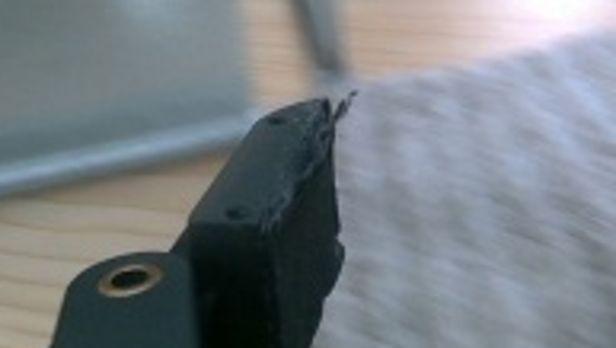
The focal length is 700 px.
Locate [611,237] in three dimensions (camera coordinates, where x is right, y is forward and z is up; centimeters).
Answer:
(8.0, 17.5, -1.8)

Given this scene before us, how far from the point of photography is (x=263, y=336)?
2.95 inches

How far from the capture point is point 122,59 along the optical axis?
26.8cm

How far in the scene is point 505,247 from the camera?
0.587 feet

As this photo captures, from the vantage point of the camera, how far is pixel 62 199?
22.8 cm

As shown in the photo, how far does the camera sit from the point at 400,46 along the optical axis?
0.836 ft

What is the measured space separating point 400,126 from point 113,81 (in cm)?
11.6

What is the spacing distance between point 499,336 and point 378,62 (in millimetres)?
115

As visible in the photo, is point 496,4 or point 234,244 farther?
point 496,4

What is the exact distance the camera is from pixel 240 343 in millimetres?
76

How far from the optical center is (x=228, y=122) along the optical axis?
0.24 m

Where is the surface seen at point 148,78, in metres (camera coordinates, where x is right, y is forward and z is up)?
(-0.055, 0.259, 0.034)

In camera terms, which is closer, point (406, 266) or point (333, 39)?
point (406, 266)

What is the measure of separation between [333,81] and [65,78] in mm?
95

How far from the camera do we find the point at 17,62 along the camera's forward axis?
273 millimetres

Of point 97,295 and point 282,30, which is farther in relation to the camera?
point 282,30

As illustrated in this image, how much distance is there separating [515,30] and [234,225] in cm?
21.0

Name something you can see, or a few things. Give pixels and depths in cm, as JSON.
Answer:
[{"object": "folded grey cloth", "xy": [540, 260], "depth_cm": 17.7}]
